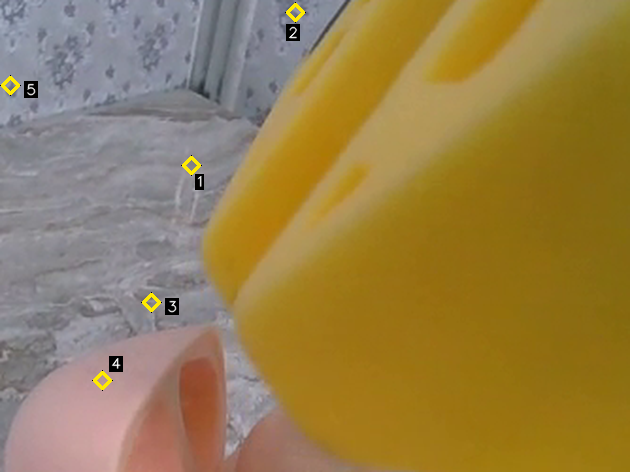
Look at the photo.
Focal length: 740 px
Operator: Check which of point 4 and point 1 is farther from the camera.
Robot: point 1
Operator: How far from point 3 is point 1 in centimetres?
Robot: 20.7
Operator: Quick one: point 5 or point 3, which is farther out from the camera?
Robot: point 5
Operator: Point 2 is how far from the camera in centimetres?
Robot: 77.9
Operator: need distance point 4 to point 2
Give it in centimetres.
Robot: 75.7
